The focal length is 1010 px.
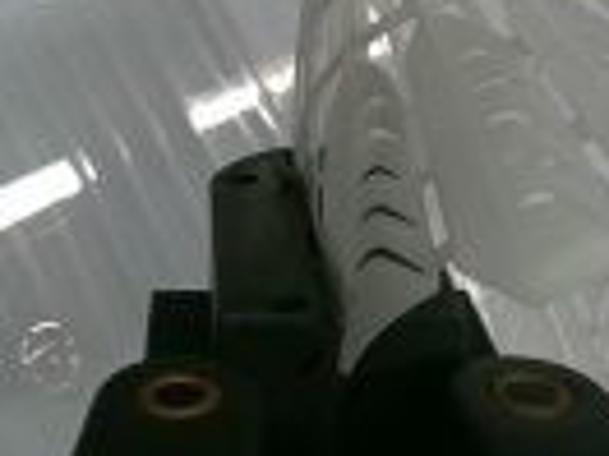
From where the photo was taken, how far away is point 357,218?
94 mm

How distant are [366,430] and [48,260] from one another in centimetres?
16.6

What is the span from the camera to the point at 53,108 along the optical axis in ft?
0.81

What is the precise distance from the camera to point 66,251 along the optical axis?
9.36 inches

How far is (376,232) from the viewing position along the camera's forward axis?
93 millimetres

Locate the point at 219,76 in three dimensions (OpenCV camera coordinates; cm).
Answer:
(-2.2, -3.9, 25.8)

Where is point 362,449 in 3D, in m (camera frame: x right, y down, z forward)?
(0.005, 0.018, 0.085)

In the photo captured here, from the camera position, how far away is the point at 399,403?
85mm

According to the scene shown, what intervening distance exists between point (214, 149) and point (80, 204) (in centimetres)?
3.6

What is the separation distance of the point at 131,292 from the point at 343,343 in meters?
0.16

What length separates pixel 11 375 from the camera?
0.747 feet

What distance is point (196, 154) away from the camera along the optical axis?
0.25 m

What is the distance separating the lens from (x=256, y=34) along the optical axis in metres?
0.26

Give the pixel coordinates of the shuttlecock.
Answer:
[519,112]
